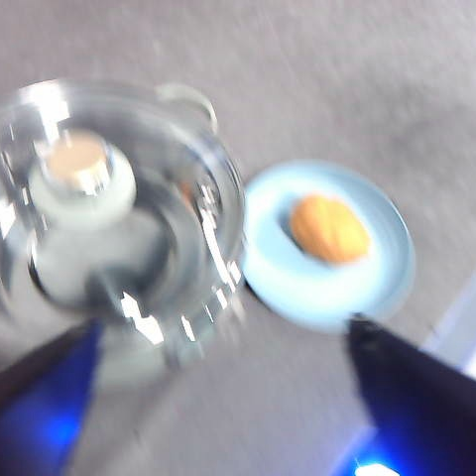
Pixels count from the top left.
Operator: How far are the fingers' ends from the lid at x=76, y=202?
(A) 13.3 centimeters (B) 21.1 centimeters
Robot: B
